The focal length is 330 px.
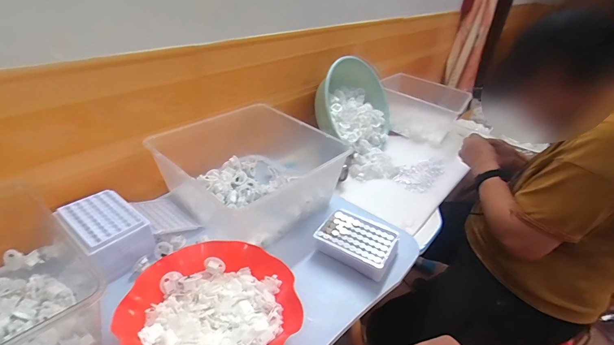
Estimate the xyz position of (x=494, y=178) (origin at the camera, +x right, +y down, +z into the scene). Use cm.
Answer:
(44.0, 1.5, 76.8)

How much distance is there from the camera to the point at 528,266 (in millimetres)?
691

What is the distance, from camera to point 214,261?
49.4 centimetres

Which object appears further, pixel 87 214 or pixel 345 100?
pixel 345 100

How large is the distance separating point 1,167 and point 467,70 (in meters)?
1.87

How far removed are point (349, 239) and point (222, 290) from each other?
0.23m

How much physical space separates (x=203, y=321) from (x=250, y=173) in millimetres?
393

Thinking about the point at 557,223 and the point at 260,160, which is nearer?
the point at 557,223

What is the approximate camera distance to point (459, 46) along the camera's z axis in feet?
5.26

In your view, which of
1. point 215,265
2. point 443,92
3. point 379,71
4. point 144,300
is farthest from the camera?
point 379,71

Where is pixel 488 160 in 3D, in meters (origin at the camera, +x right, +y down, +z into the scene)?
(0.455, -0.029, 0.821)

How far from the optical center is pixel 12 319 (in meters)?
0.39

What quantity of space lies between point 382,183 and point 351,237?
1.118 ft

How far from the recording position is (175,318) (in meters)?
0.42

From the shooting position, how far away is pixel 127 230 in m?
0.52

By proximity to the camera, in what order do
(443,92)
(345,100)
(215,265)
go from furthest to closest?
(443,92) > (345,100) > (215,265)

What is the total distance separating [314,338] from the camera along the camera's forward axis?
474 mm

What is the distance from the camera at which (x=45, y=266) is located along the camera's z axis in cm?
50.6

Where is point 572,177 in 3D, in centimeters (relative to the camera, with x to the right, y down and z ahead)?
(48.1, 0.9, 59.2)

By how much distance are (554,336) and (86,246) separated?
93.8cm

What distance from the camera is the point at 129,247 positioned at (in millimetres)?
522

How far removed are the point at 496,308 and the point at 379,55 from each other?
1221mm

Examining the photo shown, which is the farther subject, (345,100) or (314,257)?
(345,100)
